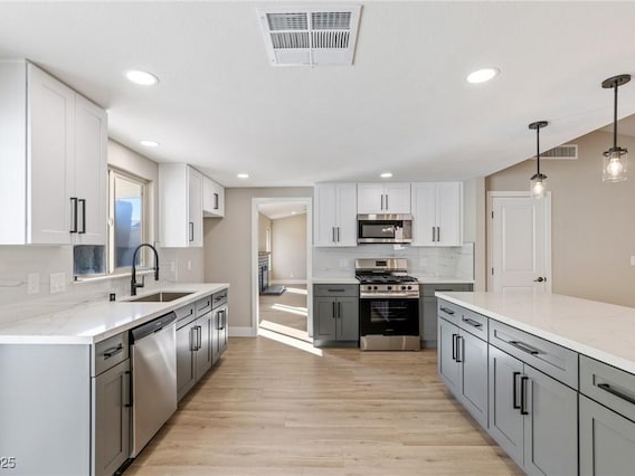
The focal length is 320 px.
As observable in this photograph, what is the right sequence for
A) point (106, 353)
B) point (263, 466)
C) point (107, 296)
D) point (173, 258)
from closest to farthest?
point (106, 353) < point (263, 466) < point (107, 296) < point (173, 258)

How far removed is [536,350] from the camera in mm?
1717

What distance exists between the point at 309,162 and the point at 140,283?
7.04 ft

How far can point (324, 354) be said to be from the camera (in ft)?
13.5

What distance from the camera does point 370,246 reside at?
4.96m

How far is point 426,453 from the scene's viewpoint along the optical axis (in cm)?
214

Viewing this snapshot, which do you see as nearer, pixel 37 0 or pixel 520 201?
pixel 37 0

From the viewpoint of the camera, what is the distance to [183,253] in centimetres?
405

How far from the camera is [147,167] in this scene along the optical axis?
331 cm

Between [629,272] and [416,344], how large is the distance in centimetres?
309

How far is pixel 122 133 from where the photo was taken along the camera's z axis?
102 inches

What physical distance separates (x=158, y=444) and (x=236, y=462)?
614 millimetres

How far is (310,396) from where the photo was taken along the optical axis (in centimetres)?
294

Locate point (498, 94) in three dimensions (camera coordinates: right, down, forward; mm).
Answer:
(1108, -884, 1983)

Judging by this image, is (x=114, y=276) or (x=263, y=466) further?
(x=114, y=276)

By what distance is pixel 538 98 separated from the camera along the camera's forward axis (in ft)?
6.77

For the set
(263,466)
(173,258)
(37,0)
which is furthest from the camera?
(173,258)

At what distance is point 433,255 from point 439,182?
43.9 inches

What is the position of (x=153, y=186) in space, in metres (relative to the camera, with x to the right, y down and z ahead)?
(-1.82, -0.57, 3.47)

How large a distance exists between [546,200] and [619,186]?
3.29ft

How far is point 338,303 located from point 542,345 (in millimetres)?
2902

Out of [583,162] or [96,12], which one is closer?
[96,12]

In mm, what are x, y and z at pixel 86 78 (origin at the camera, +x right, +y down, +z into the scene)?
(-1285, -885, 1730)
